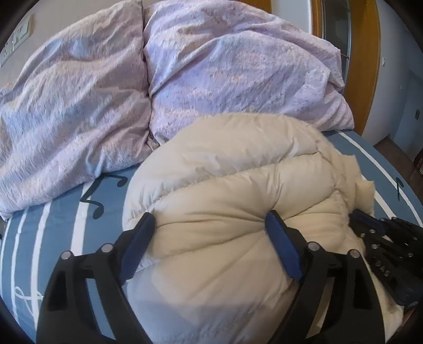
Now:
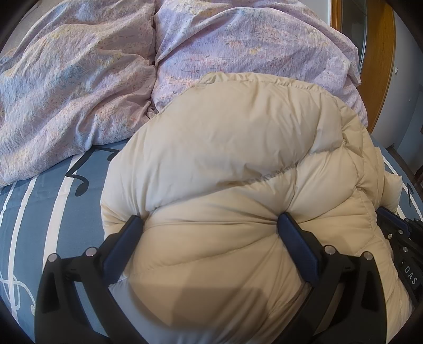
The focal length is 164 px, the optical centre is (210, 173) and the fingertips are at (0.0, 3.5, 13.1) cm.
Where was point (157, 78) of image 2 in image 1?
[152, 110]
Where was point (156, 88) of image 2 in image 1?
[153, 119]
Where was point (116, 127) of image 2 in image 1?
[122, 157]
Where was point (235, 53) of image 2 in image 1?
[219, 83]
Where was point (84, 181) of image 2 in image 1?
[99, 205]
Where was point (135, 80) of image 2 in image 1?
[134, 114]
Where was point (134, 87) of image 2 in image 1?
[134, 120]
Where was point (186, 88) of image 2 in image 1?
[179, 119]
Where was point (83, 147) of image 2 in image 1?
[93, 175]
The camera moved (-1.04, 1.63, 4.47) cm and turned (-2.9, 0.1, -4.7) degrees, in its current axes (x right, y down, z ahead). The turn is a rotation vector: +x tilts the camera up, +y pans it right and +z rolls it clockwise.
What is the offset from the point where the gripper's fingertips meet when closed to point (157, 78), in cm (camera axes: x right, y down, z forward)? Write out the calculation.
Match in image 1: (152, 110)
Lens distortion: too large to triangulate
Depth ≈ 23.1 cm
Right of the camera ≈ -9.0 cm
Down from the camera ≈ -16.0 cm
From the fingertips = (right, down, depth) - fingertips = (-9.0, -16.0, 23.1) - (0.0, 3.5, 13.1) = (-9.0, -19.5, 10.0) cm
Between the fingers? no
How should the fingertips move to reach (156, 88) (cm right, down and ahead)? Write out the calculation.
Match in image 1: (153, 119)
Lens distortion: too large to triangulate
Depth ≈ 23.1 cm
Right of the camera ≈ -8.9 cm
Down from the camera ≈ -14.0 cm
From the fingertips = (right, down, depth) - fingertips = (-8.9, -14.0, 23.1) - (0.0, 3.5, 13.1) = (-8.9, -17.5, 10.0) cm
Between the fingers? no
